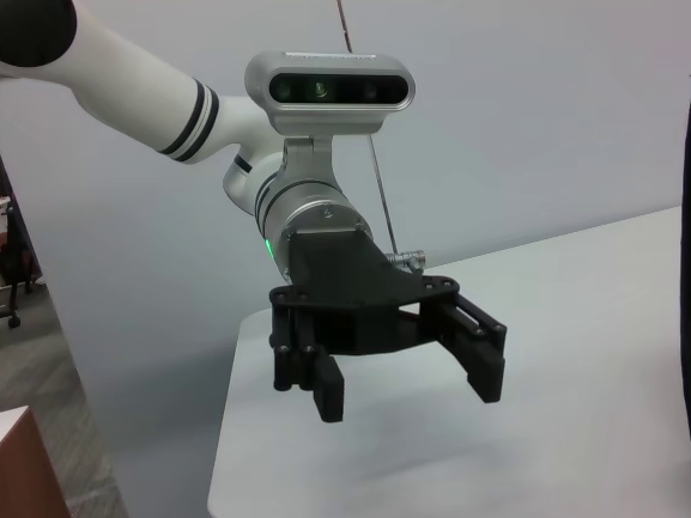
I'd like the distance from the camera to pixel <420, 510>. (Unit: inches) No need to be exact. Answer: around 16 inches
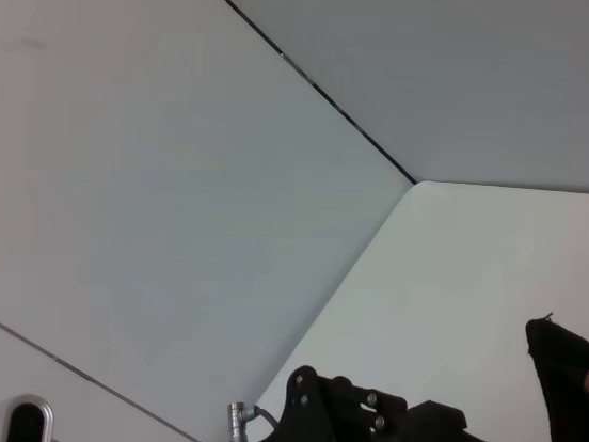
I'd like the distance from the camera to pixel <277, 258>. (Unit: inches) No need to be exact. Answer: around 30 inches
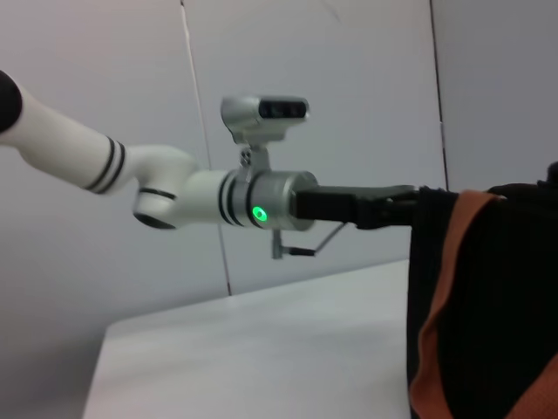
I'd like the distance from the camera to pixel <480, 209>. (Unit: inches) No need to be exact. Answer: around 14 inches
